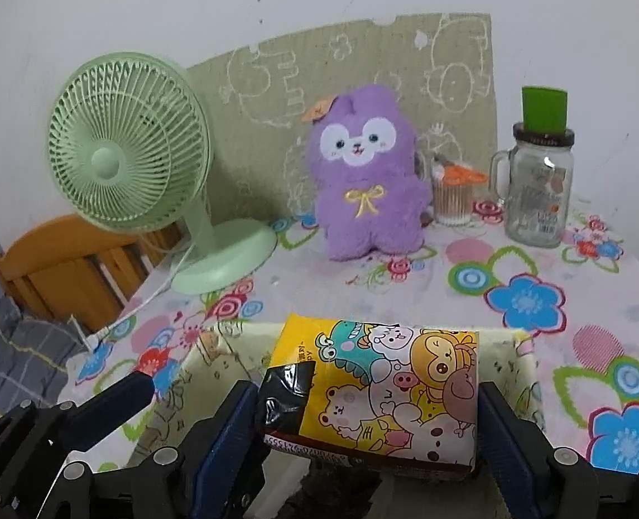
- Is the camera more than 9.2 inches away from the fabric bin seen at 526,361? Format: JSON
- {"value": false}
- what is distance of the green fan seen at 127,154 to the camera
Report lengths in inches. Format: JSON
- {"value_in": 11.8}
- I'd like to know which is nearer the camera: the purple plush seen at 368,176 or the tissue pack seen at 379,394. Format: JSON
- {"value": "tissue pack"}
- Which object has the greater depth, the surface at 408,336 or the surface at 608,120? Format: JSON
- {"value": "surface at 608,120"}
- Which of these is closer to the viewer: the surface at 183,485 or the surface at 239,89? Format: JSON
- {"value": "surface at 183,485"}
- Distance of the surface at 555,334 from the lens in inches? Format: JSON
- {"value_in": 9.8}
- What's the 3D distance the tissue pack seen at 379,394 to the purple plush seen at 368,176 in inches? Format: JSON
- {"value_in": 12.4}
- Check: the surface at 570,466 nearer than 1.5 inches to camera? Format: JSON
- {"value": false}
